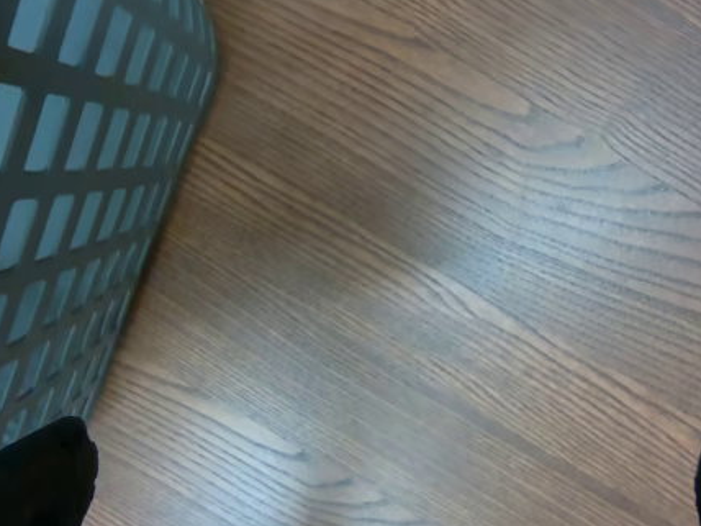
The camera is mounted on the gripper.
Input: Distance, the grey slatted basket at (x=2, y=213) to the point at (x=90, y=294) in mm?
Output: 114
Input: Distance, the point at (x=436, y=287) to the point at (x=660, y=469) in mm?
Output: 203
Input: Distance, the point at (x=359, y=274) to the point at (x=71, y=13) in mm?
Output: 233
